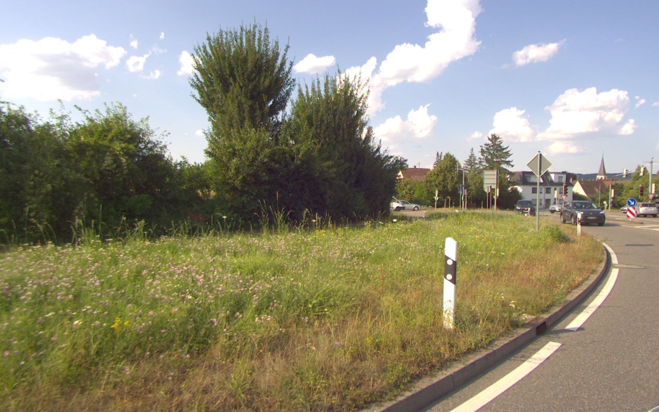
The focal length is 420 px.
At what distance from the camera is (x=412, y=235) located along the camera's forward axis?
33.0ft

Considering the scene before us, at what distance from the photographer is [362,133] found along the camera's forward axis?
2506cm

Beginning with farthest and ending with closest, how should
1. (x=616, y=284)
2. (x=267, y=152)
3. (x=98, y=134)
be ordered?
1. (x=267, y=152)
2. (x=98, y=134)
3. (x=616, y=284)

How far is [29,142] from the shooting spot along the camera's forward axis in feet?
39.2

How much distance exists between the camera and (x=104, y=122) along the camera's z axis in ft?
44.6

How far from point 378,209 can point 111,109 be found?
17.4m

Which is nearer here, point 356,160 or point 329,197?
point 329,197

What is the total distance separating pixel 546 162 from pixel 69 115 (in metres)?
16.1

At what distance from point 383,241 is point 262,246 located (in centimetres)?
276

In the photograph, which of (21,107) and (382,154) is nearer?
(21,107)

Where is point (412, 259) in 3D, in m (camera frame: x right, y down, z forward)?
(1.51, 0.93, 7.74)

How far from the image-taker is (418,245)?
8467 mm

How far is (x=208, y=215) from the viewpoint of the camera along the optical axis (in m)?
15.5

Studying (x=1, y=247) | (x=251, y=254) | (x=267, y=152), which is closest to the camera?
(x=251, y=254)

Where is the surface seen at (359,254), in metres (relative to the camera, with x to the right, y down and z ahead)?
(0.55, 0.85, 7.70)

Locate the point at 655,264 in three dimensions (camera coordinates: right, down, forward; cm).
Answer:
(809, 139, 1063)

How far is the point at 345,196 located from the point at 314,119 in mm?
5216

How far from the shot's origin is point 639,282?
27.1 feet

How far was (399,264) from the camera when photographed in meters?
6.86

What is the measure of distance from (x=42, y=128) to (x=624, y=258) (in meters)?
17.1

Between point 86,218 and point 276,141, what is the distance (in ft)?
29.3

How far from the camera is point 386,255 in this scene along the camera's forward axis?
7.68 meters
